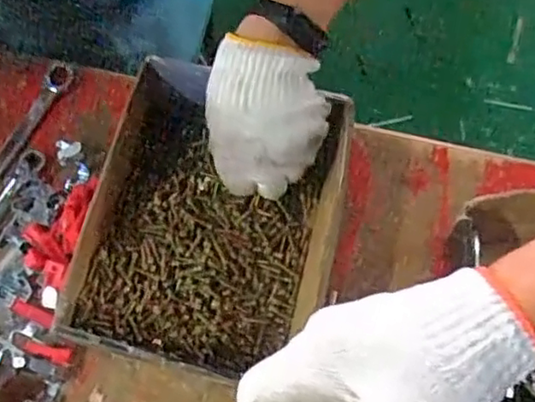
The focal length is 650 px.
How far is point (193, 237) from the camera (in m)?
0.508
